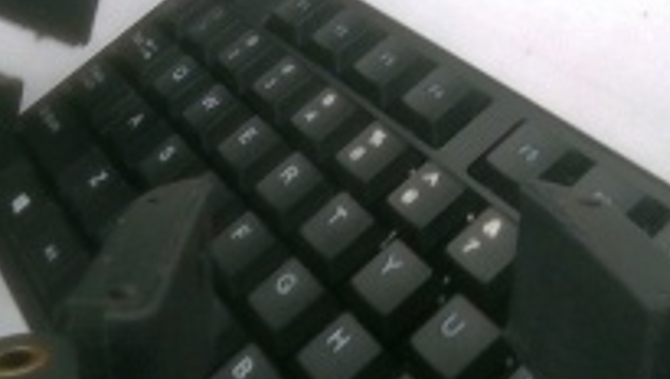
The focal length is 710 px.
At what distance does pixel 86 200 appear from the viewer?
7.50 inches

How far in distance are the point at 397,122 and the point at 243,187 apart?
0.04 meters

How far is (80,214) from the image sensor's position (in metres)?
0.19

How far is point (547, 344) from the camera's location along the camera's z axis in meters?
0.09

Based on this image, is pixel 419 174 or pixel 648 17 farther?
pixel 648 17

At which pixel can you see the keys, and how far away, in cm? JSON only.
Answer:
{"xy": [344, 236], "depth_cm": 16.0}

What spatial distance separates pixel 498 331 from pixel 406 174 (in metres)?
0.05

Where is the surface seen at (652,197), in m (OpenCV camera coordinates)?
(0.064, 0.002, 0.146)

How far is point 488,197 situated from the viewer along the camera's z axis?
0.16 m

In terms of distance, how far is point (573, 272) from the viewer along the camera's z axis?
0.280ft

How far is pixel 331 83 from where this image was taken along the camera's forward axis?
19.2 centimetres

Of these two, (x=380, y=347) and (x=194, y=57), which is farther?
(x=194, y=57)

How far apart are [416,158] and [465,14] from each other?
0.07 metres

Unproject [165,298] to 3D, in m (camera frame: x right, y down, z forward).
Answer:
(-0.017, 0.011, 0.071)

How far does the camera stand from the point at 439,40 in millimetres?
218

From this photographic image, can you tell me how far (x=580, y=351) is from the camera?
0.276 ft

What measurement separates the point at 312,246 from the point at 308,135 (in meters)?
0.03
